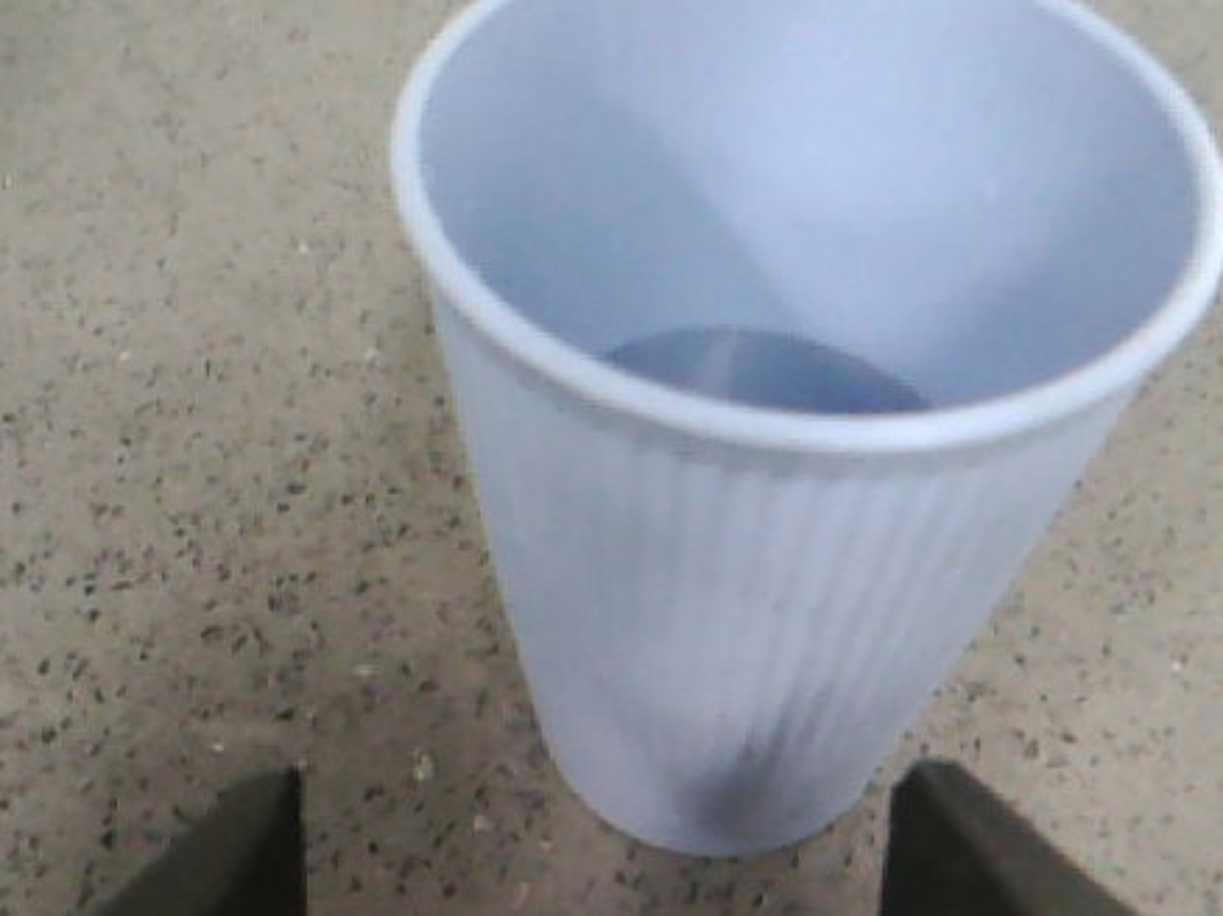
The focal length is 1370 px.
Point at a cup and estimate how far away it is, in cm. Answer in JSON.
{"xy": [816, 230], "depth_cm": 17.9}
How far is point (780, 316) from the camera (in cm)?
18.7
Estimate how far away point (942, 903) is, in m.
0.09
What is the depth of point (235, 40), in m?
0.34
